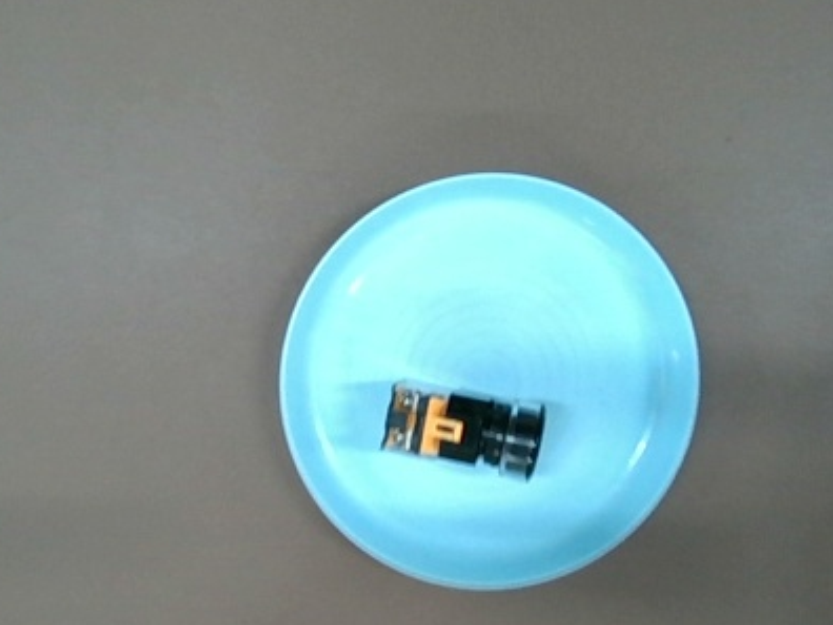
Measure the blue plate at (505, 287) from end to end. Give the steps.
Physical span ~ 18.6 cm
Endpoints: (280, 380), (697, 380)
Span in pixels = 697 - 280 = 417 px
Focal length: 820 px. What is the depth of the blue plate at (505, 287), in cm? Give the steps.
Distance = focal length * physical span / span in pixels = 820 * 18.6 / 417 = 36.6 cm
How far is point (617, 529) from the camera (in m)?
0.377
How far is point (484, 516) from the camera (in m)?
0.386
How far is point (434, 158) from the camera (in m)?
0.368
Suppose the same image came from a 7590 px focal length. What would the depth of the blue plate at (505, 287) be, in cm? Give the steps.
Distance = focal length * physical span / span in pixels = 7590 * 18.6 / 417 = 338.5 cm
